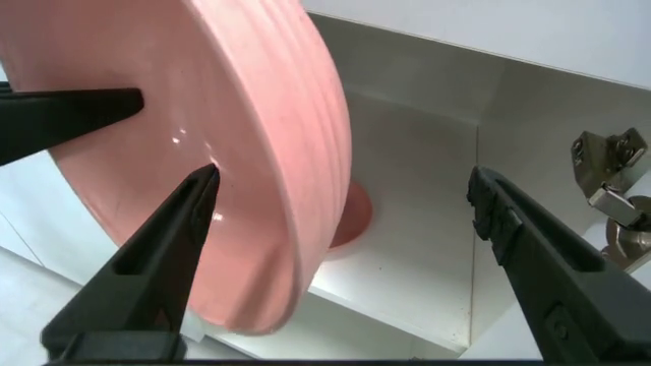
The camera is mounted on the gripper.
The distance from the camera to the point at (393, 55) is 24in.
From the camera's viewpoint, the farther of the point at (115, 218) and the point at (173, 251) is the point at (115, 218).
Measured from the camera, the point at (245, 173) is 7in away.
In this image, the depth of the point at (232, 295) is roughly 6in.
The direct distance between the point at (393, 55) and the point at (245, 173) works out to 21in.
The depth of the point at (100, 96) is 6in.
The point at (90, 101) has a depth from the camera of 6in.
